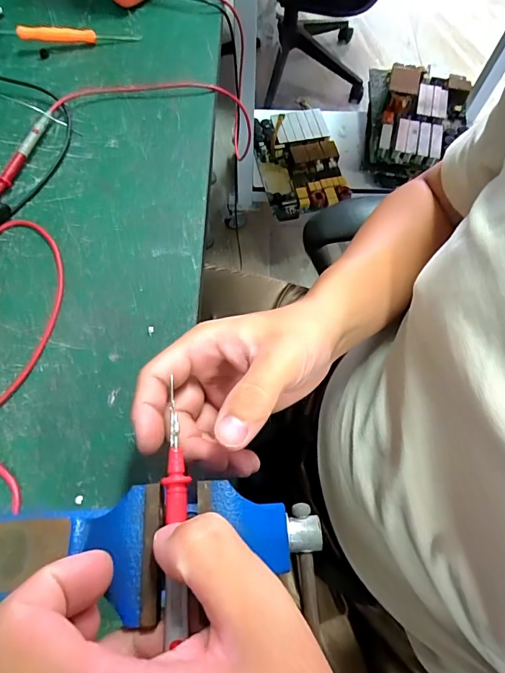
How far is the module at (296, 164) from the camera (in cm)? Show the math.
Endpoints: (264, 111), (298, 217)
True size ~ 30.7 cm
Apparent size = sqrt((298 - 264)**2 + (217 - 111)**2) = 111 px
Focal length ~ 400 px
Depth = focal length * true size / apparent size = 400 * 30.7 / 111 = 110.6 cm
